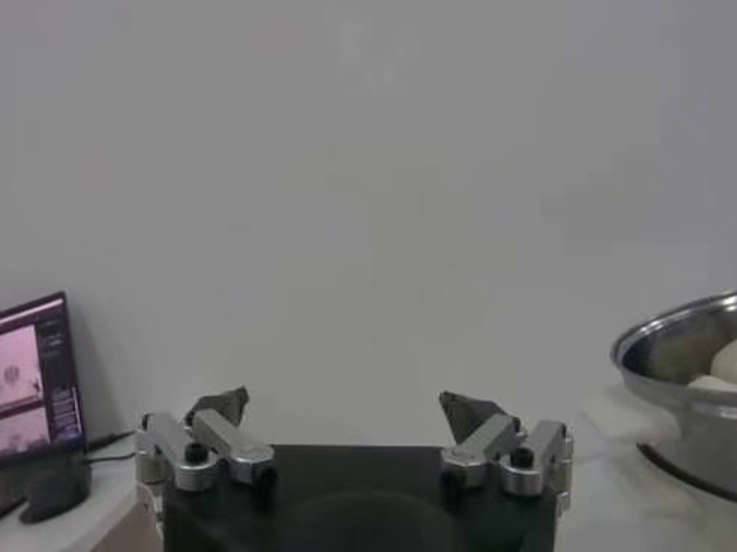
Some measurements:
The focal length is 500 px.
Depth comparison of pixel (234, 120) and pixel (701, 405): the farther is pixel (234, 120).
